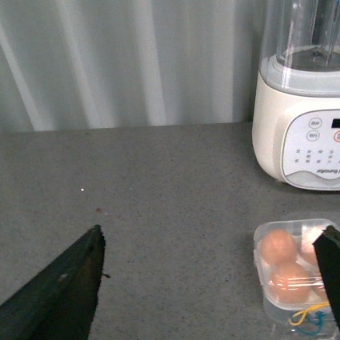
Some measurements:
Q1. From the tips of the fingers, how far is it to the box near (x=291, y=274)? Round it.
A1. 26 centimetres

